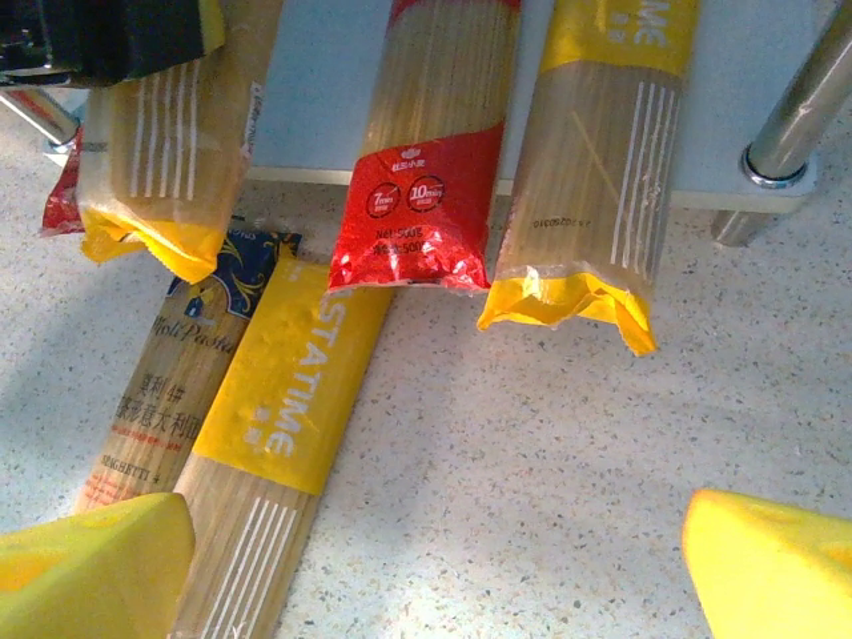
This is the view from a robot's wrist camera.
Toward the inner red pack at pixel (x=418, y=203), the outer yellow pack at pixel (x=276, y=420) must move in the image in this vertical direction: up.
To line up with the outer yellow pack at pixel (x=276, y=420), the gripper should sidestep left.
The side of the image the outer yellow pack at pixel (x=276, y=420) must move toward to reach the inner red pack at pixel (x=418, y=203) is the right.
